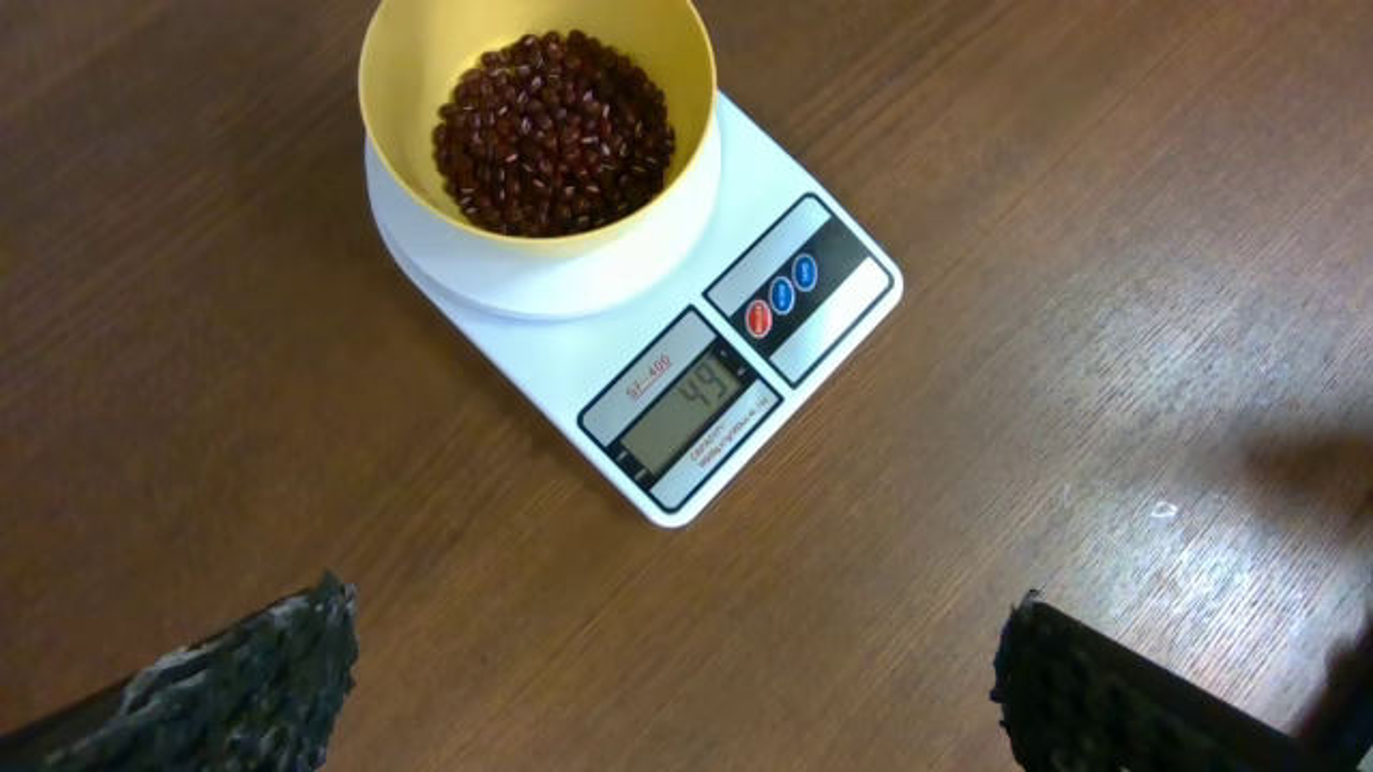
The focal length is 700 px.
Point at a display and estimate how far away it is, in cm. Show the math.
Location: (702, 389)
Edge pixels: (638, 457), (723, 370)
Apparent size = √((723 − 638)² + (457 − 370)²) = 122 px
Physical size ≈ 5.0 cm
Depth = focal length × physical size ÷ apparent size = 700 × 5.0 ÷ 122 = 28.7 cm
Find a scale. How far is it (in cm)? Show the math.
Location: (670, 339)
Edge pixels: (497, 365), (746, 117)
Apparent size = √((746 − 497)² + (365 − 117)²) = 351 px
Physical size ≈ 15.1 cm
Depth = focal length × physical size ÷ apparent size = 700 × 15.1 ÷ 351 = 30.1 cm
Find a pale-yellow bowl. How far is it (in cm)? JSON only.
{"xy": [432, 35], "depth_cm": 25.5}
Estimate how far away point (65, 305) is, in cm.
29.4
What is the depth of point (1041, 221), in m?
0.33
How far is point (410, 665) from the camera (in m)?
0.28
